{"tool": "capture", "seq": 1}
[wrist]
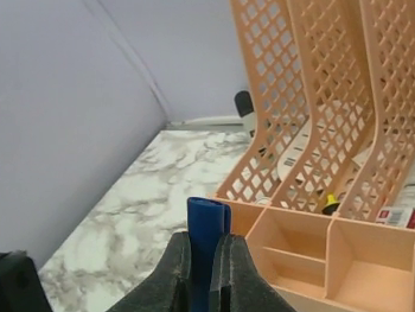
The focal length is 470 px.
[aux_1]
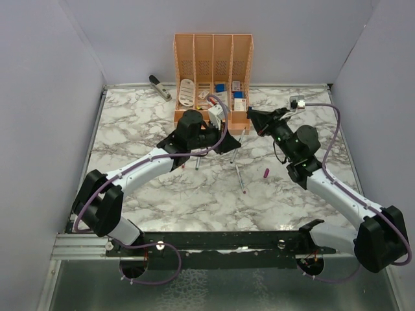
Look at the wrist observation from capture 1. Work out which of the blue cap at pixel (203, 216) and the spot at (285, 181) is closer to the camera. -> the blue cap at pixel (203, 216)
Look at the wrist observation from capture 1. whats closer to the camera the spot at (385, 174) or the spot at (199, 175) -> the spot at (385, 174)
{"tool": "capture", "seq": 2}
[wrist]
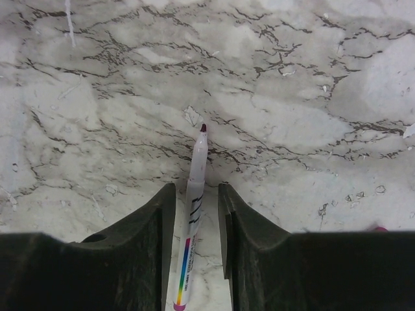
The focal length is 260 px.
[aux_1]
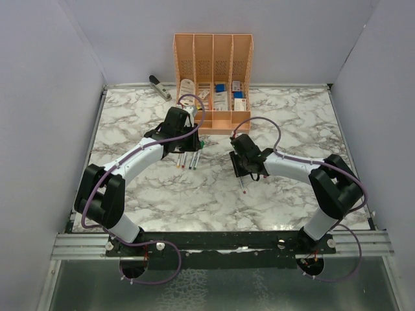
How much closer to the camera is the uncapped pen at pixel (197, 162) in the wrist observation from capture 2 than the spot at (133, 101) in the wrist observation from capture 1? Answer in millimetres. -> 777 mm
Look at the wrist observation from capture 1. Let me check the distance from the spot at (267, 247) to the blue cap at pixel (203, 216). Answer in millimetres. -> 343 mm
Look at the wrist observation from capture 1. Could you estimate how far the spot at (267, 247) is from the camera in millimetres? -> 470 mm
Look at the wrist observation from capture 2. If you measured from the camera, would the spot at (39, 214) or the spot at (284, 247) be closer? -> the spot at (284, 247)
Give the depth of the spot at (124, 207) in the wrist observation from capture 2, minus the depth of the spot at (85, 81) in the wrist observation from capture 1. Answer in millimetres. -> -688 mm
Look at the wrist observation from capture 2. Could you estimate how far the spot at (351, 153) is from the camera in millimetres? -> 146 mm
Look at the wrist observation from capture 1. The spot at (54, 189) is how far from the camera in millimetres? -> 819 mm
